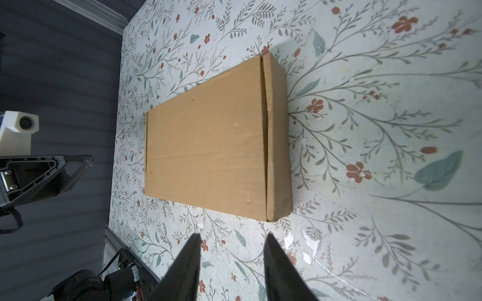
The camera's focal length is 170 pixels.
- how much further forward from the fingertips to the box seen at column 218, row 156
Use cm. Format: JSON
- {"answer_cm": 12.4}
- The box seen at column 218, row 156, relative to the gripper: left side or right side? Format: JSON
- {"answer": "left"}
